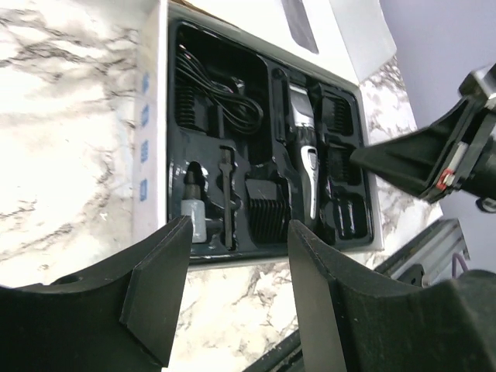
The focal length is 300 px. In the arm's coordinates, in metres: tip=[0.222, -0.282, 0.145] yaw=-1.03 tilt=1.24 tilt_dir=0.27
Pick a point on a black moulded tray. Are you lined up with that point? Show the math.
Black moulded tray: at (266, 182)
Going straight down, the gripper lands at: (146, 246)
Offset right in the picture ≈ 0.090 m
Offset up in the picture ≈ 0.061 m
Picture right, in the arm's axes = (cos(yaw), sin(yaw)) = (cos(-1.03), sin(-1.03)) = (0.515, -0.857)
Picture up, in the arm's axes = (-sin(yaw), cos(yaw)) = (0.857, 0.515)
Move = offset right × picture right + offset up × picture up = 0.090 × (0.515, -0.857) + 0.061 × (0.857, 0.515) = (0.099, -0.046) m
Target = tip + move = (0.222, -0.282) + (0.099, -0.046) = (0.321, -0.328) m
Distance to move = √(0.099² + (-0.046)²) = 0.109 m
Lined up (within 0.02 m)? 0.109 ≥ 0.02, so no
